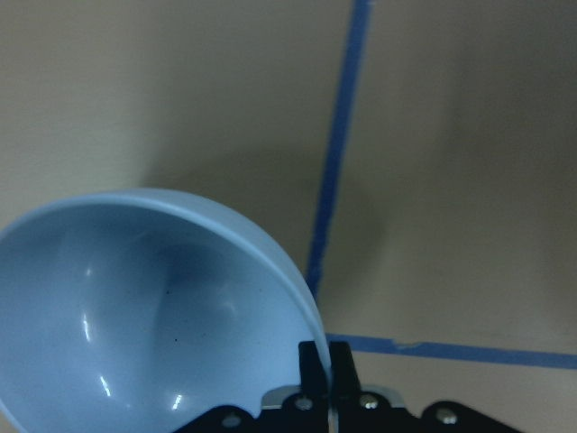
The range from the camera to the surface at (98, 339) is 194 millimeters.
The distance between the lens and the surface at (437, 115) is 224 millimeters.
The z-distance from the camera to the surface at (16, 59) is 211 millimeters.
